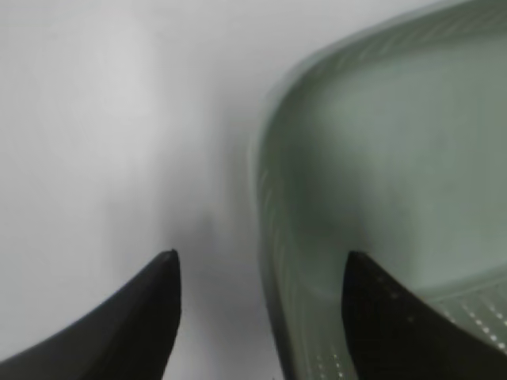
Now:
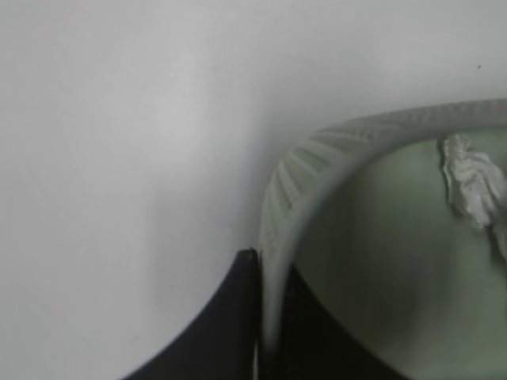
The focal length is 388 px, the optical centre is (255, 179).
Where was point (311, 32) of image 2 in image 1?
out of view
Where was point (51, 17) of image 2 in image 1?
out of view
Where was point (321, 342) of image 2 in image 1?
on the gripper
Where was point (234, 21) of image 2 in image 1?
out of view
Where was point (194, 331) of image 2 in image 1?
on the gripper
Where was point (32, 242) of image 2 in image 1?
out of view
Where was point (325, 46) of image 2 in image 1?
out of view
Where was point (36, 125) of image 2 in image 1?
out of view
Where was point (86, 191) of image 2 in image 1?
out of view
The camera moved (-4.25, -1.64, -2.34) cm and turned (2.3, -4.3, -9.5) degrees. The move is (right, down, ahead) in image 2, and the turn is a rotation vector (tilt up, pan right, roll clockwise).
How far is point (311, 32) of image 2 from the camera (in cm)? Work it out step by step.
Match in image 1: out of view, so can't triangulate
Depth ~ 19.7 cm
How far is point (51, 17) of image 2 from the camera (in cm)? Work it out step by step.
Match in image 1: out of view, so can't triangulate
Depth ~ 19.7 cm
